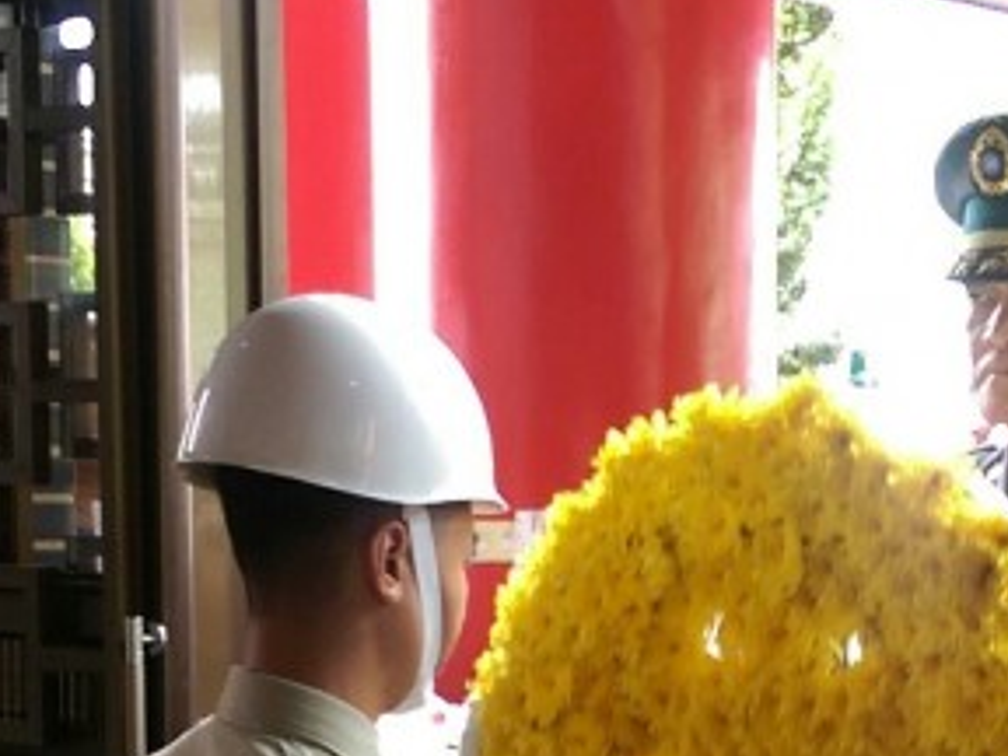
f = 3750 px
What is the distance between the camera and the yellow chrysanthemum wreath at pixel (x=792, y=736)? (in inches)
About 124in

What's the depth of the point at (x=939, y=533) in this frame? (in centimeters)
About 309cm

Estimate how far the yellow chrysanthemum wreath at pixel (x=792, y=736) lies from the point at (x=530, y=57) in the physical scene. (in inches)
About 92in

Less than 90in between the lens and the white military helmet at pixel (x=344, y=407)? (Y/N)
N

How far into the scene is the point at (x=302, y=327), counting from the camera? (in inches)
About 128in

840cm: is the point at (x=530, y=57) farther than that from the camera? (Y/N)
N

